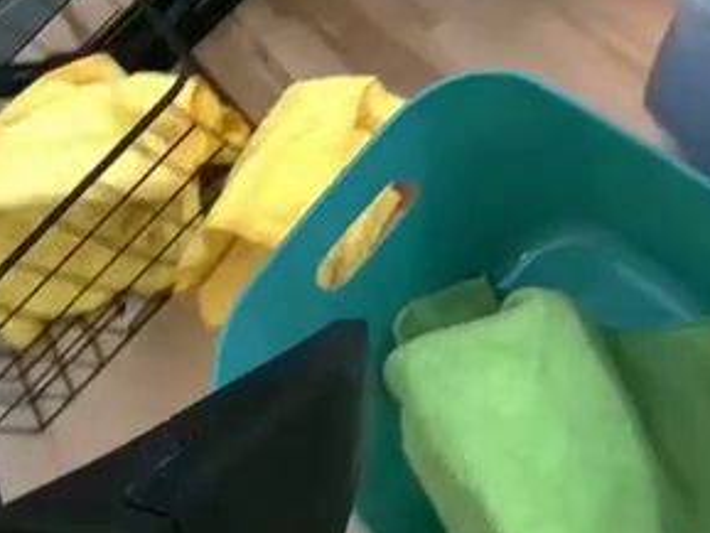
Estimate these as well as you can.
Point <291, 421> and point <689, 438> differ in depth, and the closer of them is point <291, 421>.
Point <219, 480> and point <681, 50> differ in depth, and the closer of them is point <219, 480>.
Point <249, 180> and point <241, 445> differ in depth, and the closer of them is point <241, 445>.
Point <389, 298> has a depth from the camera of 39.3 cm.
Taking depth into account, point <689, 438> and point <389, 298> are 15.4 cm apart.
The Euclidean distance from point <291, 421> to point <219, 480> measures 1.3 cm.
